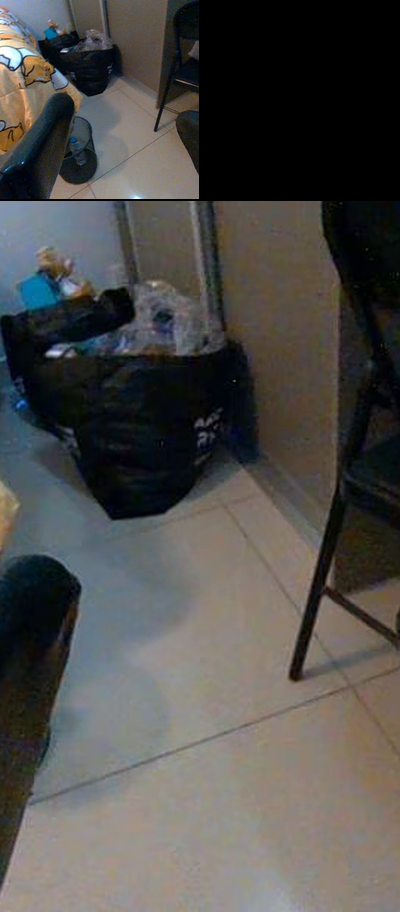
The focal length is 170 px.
1. What is the distance between the camera and the point at column 142, row 190? A rough figure will do. Don't use digits.
Seventy-eight centimetres
2. Checking: how far is the point at column 50, row 128 from my camera right now? A rough figure will do. Don't use digits.
Seven centimetres
3. Could you tell me how far apart the point at column 127, row 182 and the point at column 50, row 128 really are? A rough figure will do. Don't use digits.
Eighty-six centimetres
4. Measure the point at column 139, row 158 to the point at column 162, row 88, straight line. A rough figure will do. Don't use digits.
Forty-six centimetres
